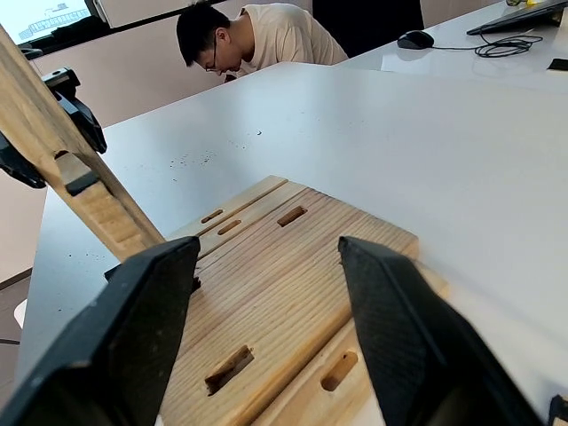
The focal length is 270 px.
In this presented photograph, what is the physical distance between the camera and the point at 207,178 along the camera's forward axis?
0.43 meters

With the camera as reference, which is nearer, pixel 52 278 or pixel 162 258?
pixel 162 258

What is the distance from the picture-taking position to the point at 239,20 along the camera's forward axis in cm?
97.2

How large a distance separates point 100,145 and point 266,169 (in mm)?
242

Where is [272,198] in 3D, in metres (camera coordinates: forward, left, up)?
(0.303, 0.008, 0.034)

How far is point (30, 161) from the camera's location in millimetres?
153

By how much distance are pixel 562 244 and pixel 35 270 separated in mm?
559

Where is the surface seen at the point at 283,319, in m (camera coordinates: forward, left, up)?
(0.175, -0.003, -0.060)

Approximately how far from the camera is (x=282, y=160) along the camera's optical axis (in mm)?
418

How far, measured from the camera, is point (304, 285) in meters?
0.20

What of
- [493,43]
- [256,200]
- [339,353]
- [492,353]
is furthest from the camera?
[493,43]

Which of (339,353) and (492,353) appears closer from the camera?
(492,353)

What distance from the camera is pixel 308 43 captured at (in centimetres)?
100.6

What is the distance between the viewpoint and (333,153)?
0.39 metres

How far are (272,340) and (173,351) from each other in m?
0.10

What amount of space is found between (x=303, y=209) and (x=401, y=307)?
218 millimetres

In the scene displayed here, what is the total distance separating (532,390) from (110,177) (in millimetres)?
278

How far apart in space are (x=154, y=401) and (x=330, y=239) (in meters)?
0.18

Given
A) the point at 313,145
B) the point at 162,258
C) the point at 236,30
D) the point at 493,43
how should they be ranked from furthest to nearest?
1. the point at 236,30
2. the point at 493,43
3. the point at 313,145
4. the point at 162,258

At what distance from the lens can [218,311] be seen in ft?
0.64

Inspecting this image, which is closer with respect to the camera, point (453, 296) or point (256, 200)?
point (453, 296)

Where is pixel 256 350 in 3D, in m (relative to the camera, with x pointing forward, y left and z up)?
(0.163, 0.014, -0.074)

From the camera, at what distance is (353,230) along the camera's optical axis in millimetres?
229
